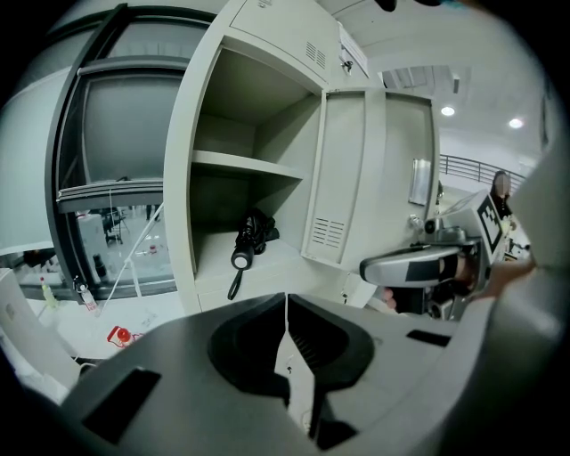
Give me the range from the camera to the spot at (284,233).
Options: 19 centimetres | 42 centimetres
42 centimetres
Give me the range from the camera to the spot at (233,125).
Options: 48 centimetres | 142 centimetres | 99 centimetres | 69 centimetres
48 centimetres
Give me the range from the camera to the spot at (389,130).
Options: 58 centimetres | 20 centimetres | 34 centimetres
20 centimetres
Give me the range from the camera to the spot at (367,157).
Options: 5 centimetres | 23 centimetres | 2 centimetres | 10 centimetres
23 centimetres
